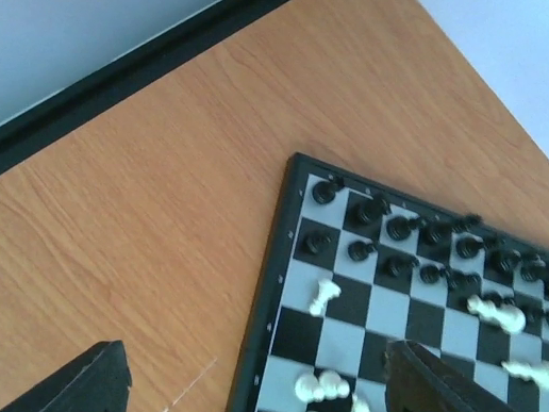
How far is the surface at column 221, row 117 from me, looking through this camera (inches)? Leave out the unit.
12.3
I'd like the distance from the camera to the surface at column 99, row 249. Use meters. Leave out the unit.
0.258
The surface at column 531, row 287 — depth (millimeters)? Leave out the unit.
347
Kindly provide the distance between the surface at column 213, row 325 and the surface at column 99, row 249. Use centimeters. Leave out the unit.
8.8
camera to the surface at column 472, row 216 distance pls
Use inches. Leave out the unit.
11.7
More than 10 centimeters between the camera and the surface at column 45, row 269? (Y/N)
Y
